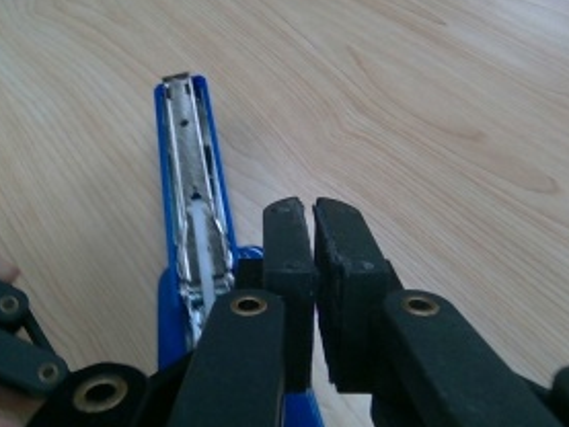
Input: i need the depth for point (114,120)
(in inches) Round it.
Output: 10in.
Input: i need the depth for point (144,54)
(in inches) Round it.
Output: 11in.
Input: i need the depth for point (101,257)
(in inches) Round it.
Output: 8in.
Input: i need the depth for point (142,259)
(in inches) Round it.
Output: 8in.
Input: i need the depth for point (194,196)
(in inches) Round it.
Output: 7in.
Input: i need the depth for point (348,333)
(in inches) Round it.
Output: 3in.
